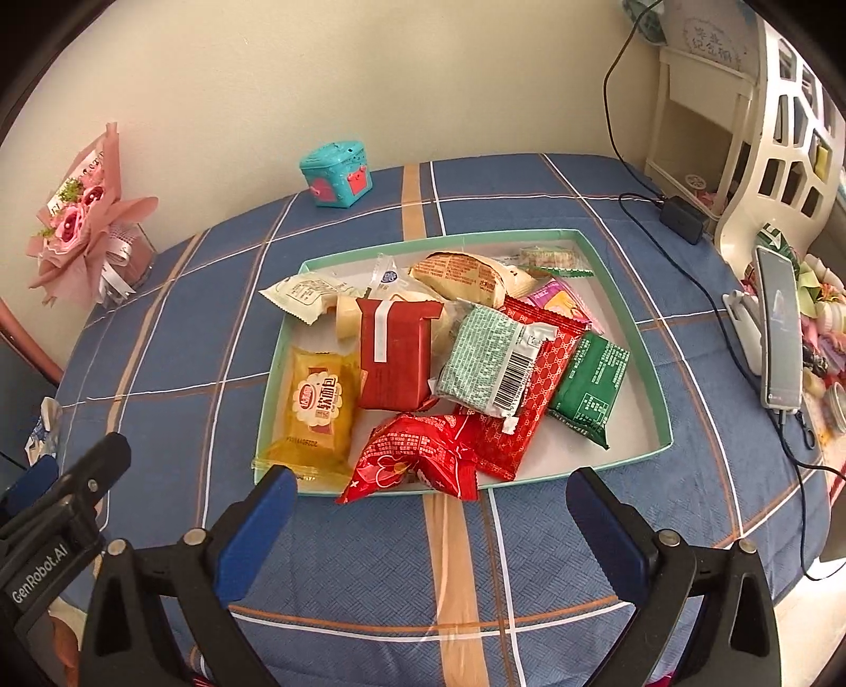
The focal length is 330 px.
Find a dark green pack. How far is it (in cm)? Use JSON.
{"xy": [590, 389], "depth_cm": 20.0}
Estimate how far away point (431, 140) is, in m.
0.458
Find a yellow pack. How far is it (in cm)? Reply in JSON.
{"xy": [316, 407], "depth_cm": 19.7}
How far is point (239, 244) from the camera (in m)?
0.412
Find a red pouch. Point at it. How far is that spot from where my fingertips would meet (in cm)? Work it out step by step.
Where the fingertips would meet: pixel (431, 461), depth ≈ 12.9 cm
Red pouch: pixel (418, 468), depth ≈ 17.1 cm
Ahead = object depth − fingertip depth = 17.1 − 12.9 = 4.2 cm
Right of the fingertips ≈ -0.7 cm
Down from the fingertips ≈ 1.6 cm
Straight-line distance = √(ahead² + right² + down²) = √(4.2² + (-0.7)² + 1.6²) = 4.5 cm
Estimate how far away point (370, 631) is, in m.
0.156
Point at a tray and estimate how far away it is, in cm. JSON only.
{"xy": [624, 315], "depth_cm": 23.2}
